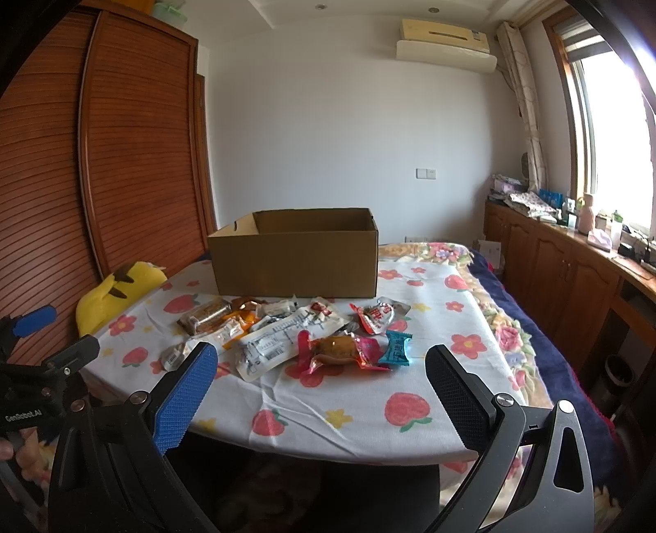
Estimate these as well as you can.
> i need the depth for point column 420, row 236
~207 cm
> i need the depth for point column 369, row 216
~55 cm
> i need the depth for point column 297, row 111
~179 cm
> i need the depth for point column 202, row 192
~122 cm
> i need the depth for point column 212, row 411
~22 cm
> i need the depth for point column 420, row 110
~163 cm
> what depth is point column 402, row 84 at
~156 cm
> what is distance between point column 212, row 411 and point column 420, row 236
~215 cm
